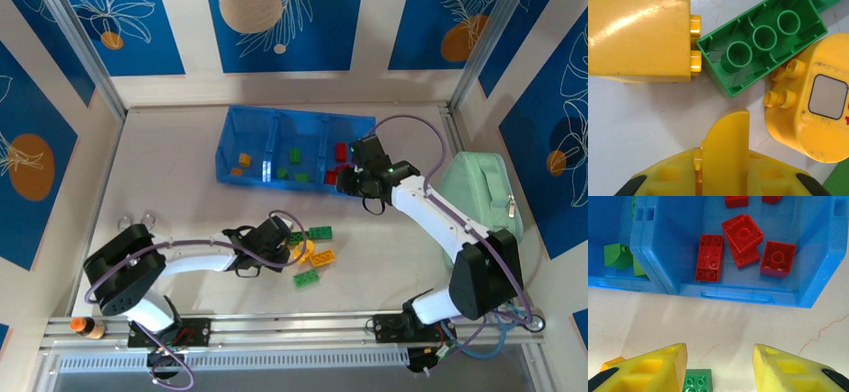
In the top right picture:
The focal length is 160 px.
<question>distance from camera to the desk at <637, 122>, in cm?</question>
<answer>9.0</answer>
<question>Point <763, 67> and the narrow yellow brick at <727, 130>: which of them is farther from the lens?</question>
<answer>point <763, 67></answer>
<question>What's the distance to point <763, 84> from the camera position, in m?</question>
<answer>0.102</answer>
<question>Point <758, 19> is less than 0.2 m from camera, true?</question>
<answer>yes</answer>
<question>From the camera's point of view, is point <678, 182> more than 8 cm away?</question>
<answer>no</answer>
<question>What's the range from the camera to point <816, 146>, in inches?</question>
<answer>2.9</answer>
